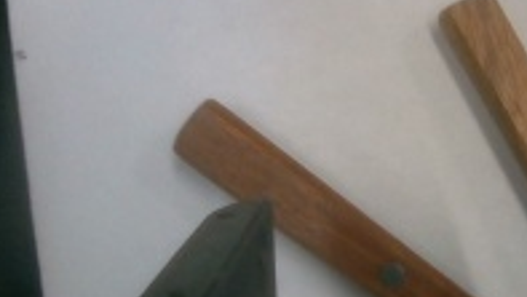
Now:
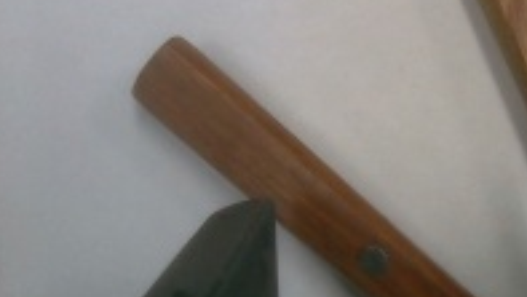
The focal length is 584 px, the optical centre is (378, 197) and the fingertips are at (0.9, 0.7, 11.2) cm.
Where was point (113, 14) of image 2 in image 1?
[151, 84]
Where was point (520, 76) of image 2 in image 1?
[498, 116]
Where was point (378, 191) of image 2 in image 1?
[387, 219]
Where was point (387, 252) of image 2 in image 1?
[403, 267]
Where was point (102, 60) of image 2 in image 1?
[144, 122]
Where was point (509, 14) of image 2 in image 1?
[485, 67]
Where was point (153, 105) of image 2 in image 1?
[192, 157]
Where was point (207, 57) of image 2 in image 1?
[236, 115]
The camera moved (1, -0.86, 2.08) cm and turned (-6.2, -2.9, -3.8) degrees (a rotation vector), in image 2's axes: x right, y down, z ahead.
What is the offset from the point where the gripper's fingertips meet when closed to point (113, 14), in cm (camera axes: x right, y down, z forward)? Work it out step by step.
Match in image 1: (151, 84)
Lens distortion: small
Without the rotation = (151, 84) rotated by (6.2, 2.9, 3.8) degrees = (189, 5)
Parallax in x = 189 - 113 = 76 px
Pixels from centre = 189 - 378 = -189 px
Depth = (focal length × move right - pixels from centre × move ahead) / parallax = (584 × 1 - (-189) × 2.08) / 76 = (584 - (-393.12)) / 76 = 977.12 / 76 = 12.9 cm
Right of the camera = (x - centre x) × depth / focal length = (113 - 378) × 12.9 / 584 = -5.9 cm
Down from the camera = (y - centre y) × depth / focal length = (14 - 197) × 12.9 / 584 = -4.0 cm
From the fingertips = (right, down, depth) - fingertips = (-5.9, -4.0, 12.9) - (0.9, 0.7, 11.2) = (-6.8, -4.7, 1.7) cm
Between the fingers? no
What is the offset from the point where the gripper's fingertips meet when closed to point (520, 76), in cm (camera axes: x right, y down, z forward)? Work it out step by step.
Match in image 1: (498, 116)
Lens distortion: small
Without the rotation = (498, 116) rotated by (6.2, 2.9, 3.8) degrees = (539, 58)
Parallax in x = 539 - 520 = 19 px
Pixels from centre = 539 - 378 = 161 px
Depth = (focal length × move right - pixels from centre × move ahead) / parallax = (584 × 1 - 161 × 2.08) / 19 = (584 - 334.88) / 19 = 249.12 / 19 = 13.1 cm
Right of the camera = (x - centre x) × depth / focal length = (520 - 378) × 13.1 / 584 = 3.2 cm
Down from the camera = (y - centre y) × depth / focal length = (76 - 197) × 13.1 / 584 = -2.7 cm
From the fingertips = (right, down, depth) - fingertips = (3.2, -2.7, 13.1) - (0.9, 0.7, 11.2) = (2.3, -3.4, 1.9) cm
Between the fingers? no
